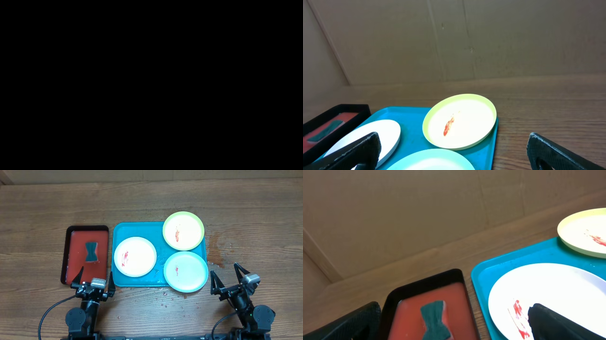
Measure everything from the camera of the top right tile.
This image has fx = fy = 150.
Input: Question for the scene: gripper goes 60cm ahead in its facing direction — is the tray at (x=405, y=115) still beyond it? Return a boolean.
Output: False
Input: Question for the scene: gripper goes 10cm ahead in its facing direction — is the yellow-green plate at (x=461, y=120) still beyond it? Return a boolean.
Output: True
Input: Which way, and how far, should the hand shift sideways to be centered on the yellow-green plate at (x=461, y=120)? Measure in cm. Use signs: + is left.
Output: -2.1
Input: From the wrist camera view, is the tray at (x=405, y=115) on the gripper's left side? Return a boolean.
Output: True
